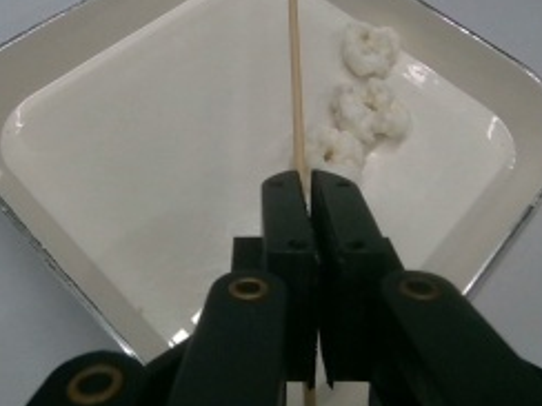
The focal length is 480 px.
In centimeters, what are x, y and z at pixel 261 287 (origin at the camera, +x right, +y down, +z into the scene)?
(-0.2, 1.2, 7.1)

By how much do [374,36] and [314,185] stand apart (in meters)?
0.101

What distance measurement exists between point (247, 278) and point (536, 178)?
116 mm

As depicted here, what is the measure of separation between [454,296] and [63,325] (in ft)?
0.337

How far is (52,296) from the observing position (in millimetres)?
131

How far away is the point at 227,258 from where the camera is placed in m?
0.139

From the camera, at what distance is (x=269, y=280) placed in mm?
72

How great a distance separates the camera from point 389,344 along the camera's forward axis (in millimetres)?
68

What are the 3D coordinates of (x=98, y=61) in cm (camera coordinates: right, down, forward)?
(-6.2, -5.1, 16.9)

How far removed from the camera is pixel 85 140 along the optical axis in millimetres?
153

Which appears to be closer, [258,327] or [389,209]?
[258,327]

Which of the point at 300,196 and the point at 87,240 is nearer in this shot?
the point at 300,196

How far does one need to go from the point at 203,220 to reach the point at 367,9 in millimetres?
107

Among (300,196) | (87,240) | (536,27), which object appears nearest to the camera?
(300,196)

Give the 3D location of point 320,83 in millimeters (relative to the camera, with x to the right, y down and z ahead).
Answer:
(18, -43, 173)

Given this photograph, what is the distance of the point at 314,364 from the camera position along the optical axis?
8.0 cm

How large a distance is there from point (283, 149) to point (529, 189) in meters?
0.076

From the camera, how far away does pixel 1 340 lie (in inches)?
4.91

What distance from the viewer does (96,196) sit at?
0.145 meters

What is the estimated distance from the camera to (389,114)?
6.17 inches

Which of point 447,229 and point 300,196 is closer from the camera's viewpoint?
point 300,196

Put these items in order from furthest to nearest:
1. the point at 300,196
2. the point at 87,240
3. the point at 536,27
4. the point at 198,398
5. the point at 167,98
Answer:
the point at 536,27 → the point at 167,98 → the point at 87,240 → the point at 300,196 → the point at 198,398

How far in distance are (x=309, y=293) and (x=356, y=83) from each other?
11.5 cm
